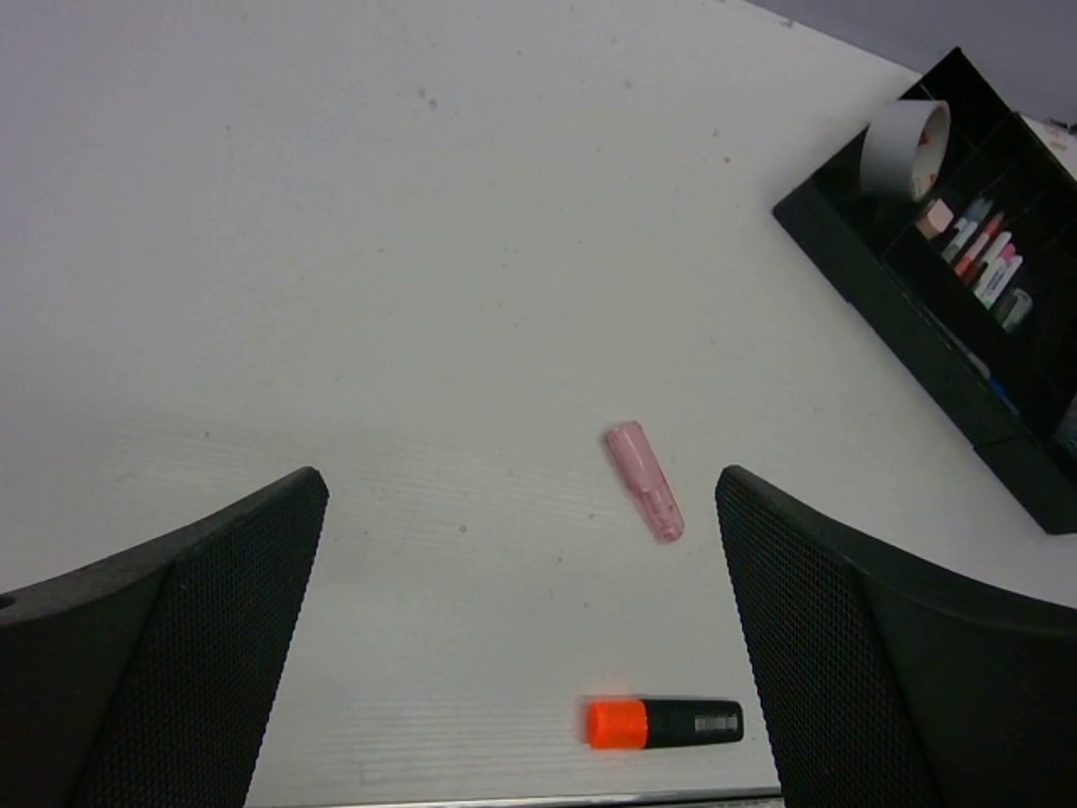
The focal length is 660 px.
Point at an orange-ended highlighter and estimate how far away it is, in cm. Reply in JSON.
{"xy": [618, 722], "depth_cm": 37.7}
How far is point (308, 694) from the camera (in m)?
0.341
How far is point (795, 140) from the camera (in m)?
0.612
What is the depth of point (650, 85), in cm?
56.6
